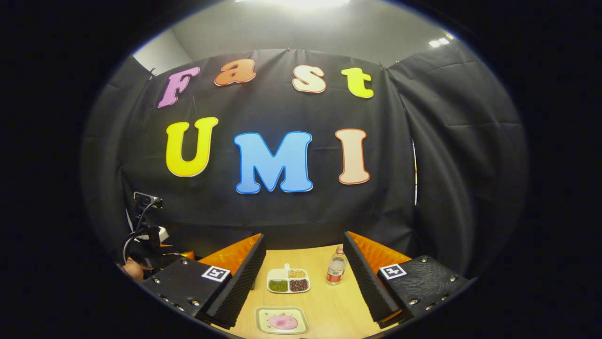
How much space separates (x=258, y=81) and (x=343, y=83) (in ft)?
1.415

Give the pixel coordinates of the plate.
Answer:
(281, 321)

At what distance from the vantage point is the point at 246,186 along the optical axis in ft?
1.955

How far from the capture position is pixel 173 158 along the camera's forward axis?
1.696ft

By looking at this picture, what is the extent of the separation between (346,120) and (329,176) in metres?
0.310

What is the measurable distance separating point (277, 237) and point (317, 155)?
468mm

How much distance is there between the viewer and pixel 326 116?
24.90 inches

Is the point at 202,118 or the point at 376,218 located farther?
the point at 376,218

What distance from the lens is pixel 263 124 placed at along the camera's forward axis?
59.3cm

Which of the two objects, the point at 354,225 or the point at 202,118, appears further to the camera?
the point at 354,225

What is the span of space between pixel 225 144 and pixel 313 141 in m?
0.377

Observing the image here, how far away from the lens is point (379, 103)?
2.220 ft

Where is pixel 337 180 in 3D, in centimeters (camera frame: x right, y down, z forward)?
(16.0, 3.8, 65.8)

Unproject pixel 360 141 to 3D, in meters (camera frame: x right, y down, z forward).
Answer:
(0.278, -0.168, 0.655)

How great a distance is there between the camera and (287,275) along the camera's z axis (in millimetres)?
448

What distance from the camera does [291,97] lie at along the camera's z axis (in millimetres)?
604

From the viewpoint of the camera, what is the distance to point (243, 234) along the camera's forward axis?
50.7cm
